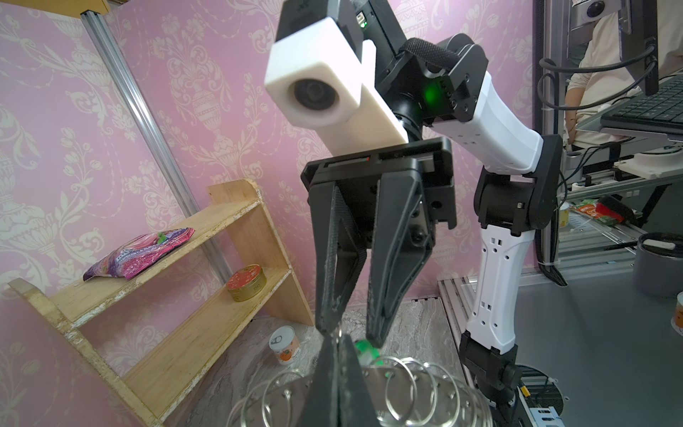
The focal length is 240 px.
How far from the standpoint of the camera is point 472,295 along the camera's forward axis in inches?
26.91

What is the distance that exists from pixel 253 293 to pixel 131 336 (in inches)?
11.71

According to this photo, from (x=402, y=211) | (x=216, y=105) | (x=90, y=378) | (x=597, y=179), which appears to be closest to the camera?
(x=402, y=211)

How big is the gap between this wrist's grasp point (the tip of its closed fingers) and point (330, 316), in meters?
0.027

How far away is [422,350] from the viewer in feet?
1.957

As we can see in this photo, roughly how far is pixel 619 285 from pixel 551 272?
0.410 feet

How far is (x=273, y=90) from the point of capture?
102mm

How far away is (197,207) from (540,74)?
979 millimetres

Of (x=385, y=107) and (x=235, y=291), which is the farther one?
(x=235, y=291)

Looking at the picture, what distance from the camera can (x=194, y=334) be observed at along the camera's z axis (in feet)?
1.872

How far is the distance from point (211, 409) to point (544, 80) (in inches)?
42.44

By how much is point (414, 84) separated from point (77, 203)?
723mm

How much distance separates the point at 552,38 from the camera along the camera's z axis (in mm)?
473

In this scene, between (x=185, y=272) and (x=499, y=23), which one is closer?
(x=499, y=23)

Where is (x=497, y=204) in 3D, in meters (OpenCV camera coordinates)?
(0.245, -0.007, 0.368)

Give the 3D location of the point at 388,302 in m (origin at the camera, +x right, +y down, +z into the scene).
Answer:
(0.026, 0.044, 0.122)

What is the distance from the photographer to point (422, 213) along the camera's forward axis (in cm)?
14.7

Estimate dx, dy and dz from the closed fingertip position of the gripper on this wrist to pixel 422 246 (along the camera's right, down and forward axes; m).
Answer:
(0.054, -0.029, 0.058)

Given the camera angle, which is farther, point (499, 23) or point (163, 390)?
point (499, 23)

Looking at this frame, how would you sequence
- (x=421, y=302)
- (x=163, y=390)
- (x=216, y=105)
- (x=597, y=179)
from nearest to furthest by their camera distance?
(x=163, y=390) → (x=216, y=105) → (x=421, y=302) → (x=597, y=179)

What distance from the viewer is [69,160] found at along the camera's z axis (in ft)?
1.733

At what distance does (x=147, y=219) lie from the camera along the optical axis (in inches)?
26.30

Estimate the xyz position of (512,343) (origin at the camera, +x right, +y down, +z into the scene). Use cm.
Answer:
(29.4, 21.2, 40.3)

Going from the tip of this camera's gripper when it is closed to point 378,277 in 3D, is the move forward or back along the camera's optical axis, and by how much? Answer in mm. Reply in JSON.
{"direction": "forward", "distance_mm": 21}

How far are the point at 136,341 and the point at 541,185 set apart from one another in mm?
889

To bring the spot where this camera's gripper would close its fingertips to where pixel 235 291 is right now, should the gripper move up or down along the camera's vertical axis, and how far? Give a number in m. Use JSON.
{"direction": "down", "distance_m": 0.149}

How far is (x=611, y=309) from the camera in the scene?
0.539 metres
